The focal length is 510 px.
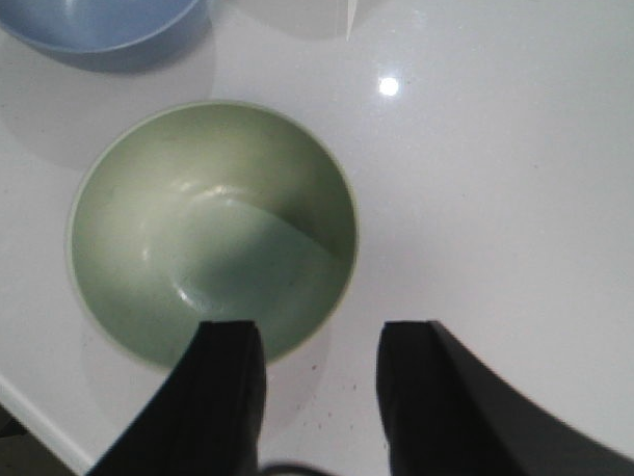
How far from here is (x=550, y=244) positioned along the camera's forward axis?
0.974ft

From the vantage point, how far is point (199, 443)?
0.076 meters

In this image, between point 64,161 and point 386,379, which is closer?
point 386,379

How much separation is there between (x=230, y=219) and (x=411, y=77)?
146 millimetres

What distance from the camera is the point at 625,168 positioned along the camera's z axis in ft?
1.014

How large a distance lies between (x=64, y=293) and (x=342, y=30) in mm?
229

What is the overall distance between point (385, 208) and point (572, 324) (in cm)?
12.0

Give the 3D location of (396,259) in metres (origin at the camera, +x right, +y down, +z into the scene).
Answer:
(0.045, 0.012, 0.292)

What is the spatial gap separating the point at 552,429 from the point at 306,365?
8.26 inches

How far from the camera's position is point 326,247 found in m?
0.262

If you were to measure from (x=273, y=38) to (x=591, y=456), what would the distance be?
30.4cm

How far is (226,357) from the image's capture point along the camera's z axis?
0.096m

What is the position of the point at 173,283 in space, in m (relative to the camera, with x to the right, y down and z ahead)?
(-0.077, 0.024, 0.273)

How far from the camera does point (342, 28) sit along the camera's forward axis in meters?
0.326

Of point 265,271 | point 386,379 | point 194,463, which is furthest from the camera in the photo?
point 265,271

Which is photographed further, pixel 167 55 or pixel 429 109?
pixel 429 109

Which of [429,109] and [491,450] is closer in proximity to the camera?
[491,450]

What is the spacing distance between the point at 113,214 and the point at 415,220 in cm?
16.4

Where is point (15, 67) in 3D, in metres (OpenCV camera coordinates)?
(-0.187, -0.106, 0.314)

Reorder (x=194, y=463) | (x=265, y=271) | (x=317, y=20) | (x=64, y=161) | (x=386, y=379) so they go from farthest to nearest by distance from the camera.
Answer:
(x=317, y=20) → (x=64, y=161) → (x=265, y=271) → (x=386, y=379) → (x=194, y=463)

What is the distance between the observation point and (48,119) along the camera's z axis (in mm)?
307

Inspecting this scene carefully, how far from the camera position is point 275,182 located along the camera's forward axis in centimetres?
26.8

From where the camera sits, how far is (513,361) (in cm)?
28.2
